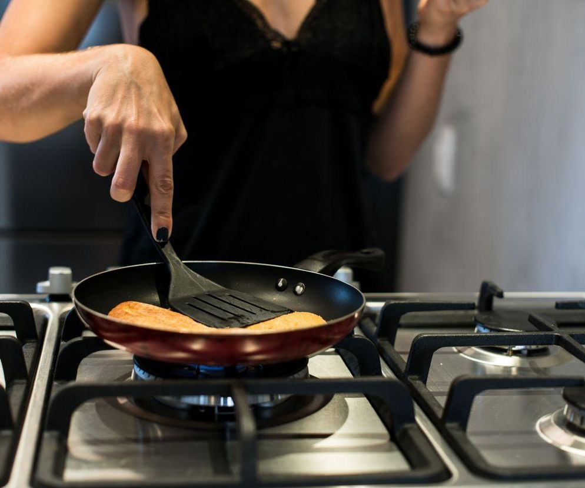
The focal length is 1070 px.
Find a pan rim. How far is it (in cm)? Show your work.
Position in the image: (217, 335)
Edges: (73, 302), (363, 305)
Size in the image = √((363 − 73)² + (305 − 302)²) = 290 px
Actual size ≈ 21.5 cm
Distance = focal length × actual size / size in the image = 1070 × 21.5 / 290 = 79.3 cm
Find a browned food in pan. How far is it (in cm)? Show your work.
Position in the image: (189, 325)
Edges: (107, 314), (325, 323)
Size in the image = √((325 − 107)² + (323 − 314)²) = 218 px
Actual size ≈ 17.6 cm
Distance = focal length × actual size / size in the image = 1070 × 17.6 / 218 = 86.4 cm
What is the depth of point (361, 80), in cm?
139.1
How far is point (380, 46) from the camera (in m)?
1.368
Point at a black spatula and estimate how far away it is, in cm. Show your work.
Position in the image: (203, 289)
Edges: (132, 200), (246, 325)
Size in the image = √((246 − 132)² + (325 − 200)²) = 169 px
Actual size ≈ 14.4 cm
Distance = focal length × actual size / size in the image = 1070 × 14.4 / 169 = 91.2 cm
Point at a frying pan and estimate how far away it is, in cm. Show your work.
Position in the image: (240, 279)
Edges: (80, 316), (365, 300)
Size in the image = √((365 − 80)² + (316 − 300)²) = 285 px
Actual size ≈ 24.5 cm
Distance = focal length × actual size / size in the image = 1070 × 24.5 / 285 = 92.0 cm
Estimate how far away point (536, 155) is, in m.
1.421
